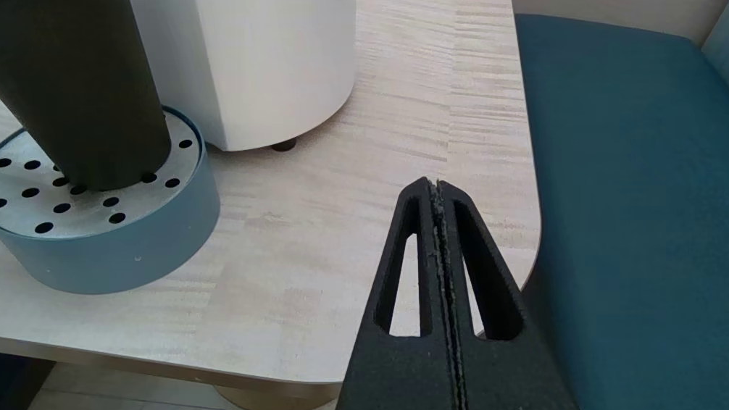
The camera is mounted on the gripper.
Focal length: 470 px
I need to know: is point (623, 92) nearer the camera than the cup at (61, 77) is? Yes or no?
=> no
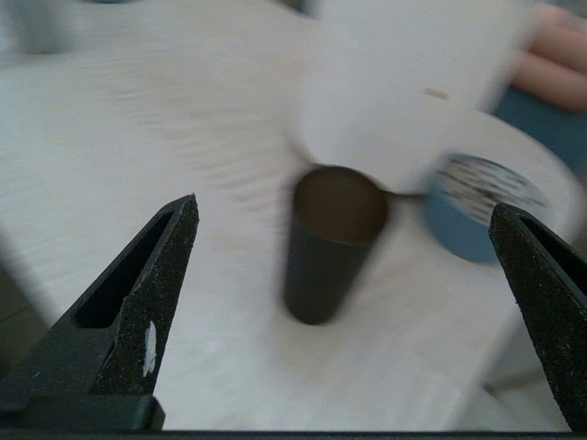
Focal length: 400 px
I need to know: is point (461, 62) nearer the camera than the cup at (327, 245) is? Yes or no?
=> no
